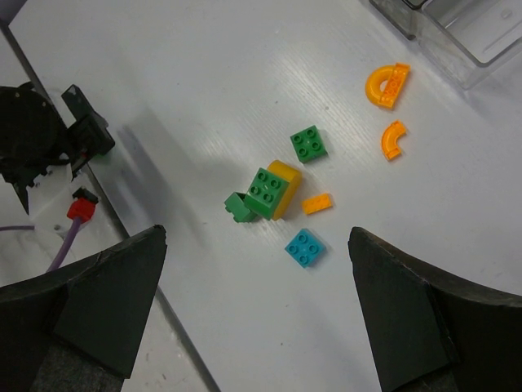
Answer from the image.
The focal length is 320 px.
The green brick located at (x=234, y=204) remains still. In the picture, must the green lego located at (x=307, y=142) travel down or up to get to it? down
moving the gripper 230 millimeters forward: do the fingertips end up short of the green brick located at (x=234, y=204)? No.
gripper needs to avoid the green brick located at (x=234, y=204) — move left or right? right
